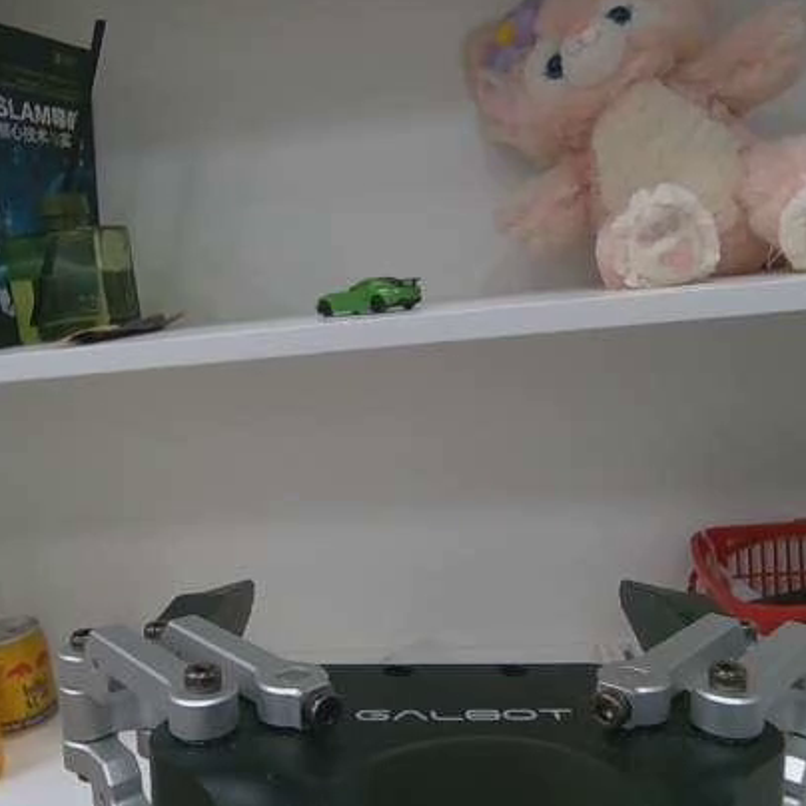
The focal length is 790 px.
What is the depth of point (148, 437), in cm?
78.1
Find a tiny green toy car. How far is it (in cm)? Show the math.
Position in the image: (370, 296)
Opposite edges: (317, 302), (422, 290)
Apparent size = √((422 - 317)² + (302 - 290)²) = 106 px
Actual size ≈ 7.9 cm
Depth = focal length × actual size / apparent size = 790 × 7.9 / 106 = 58.9 cm
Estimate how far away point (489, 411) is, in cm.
72.4
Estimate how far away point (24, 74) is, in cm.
64.7
